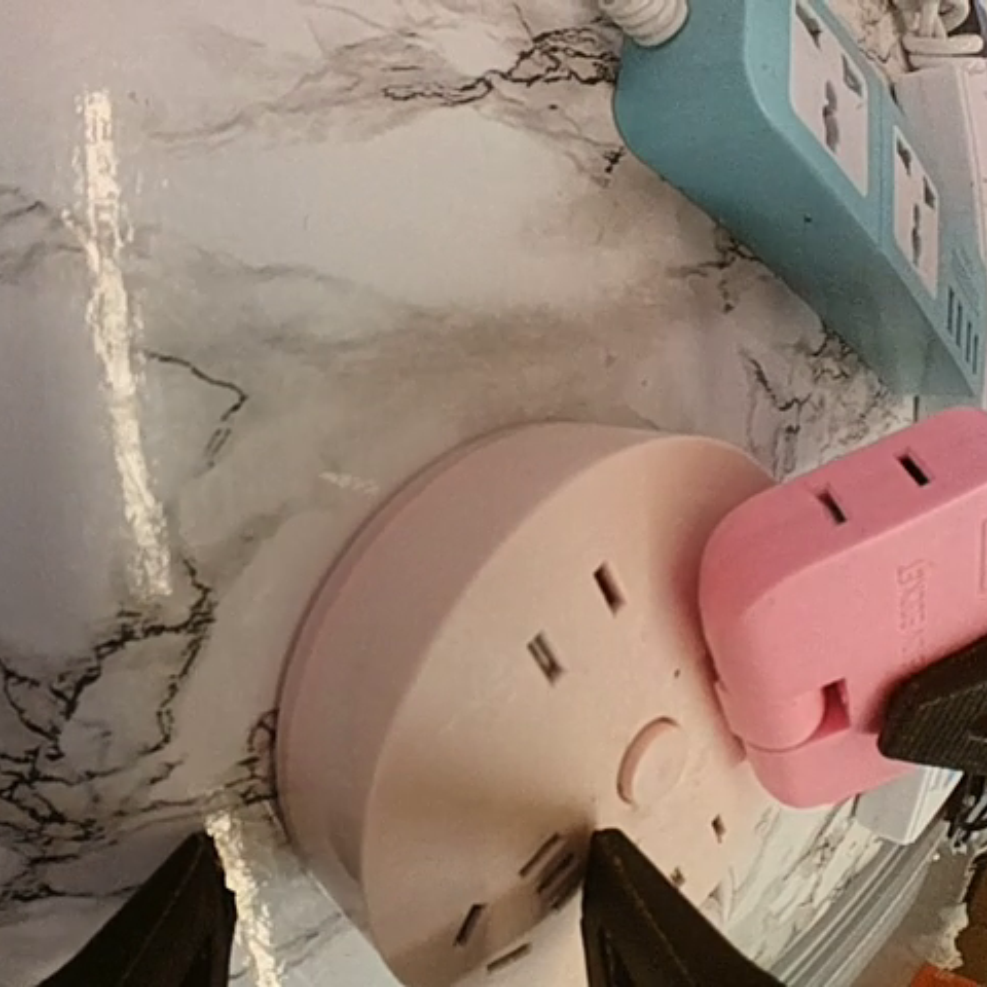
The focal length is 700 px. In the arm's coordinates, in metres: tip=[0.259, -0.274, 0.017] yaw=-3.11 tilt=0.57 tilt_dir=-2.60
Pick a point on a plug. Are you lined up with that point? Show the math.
Plug: pixel (862, 570)
Where the gripper would land: (404, 868)
Gap right in the picture ≈ 0.044 m
Gap up in the picture ≈ 0.048 m
Picture right, in the arm's axes = (cos(yaw), sin(yaw)) = (cos(-3.11), sin(-3.11)) = (-1.000, -0.032)
Picture up, in the arm's axes = (-sin(yaw), cos(yaw)) = (0.032, -1.000)
Move = gap right × picture right + gap up × picture up = 0.044 × (-1.000, -0.032) + 0.048 × (0.032, -1.000) = (-0.042, -0.049) m
Target = tip + move = (0.259, -0.274) + (-0.042, -0.049) = (0.217, -0.323) m
Length of the move = √((-0.042)² + (-0.049)²) = 0.065 m
Lined up (within 0.02 m)? 0.065 ≥ 0.02, so no
